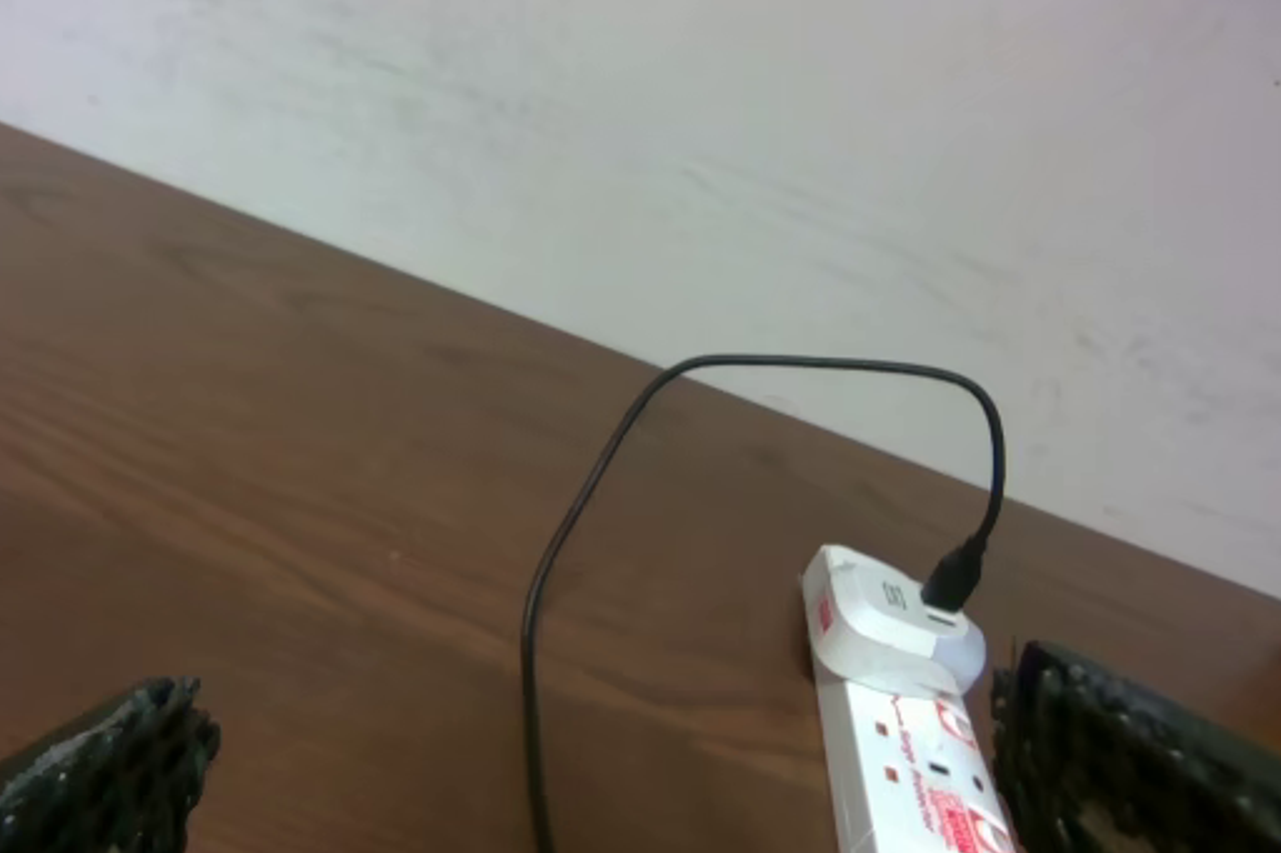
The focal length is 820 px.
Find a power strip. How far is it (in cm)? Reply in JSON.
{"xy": [924, 834], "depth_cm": 28.1}
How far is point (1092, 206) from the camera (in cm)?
52.9
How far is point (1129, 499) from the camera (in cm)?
61.5
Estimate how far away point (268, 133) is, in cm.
59.8
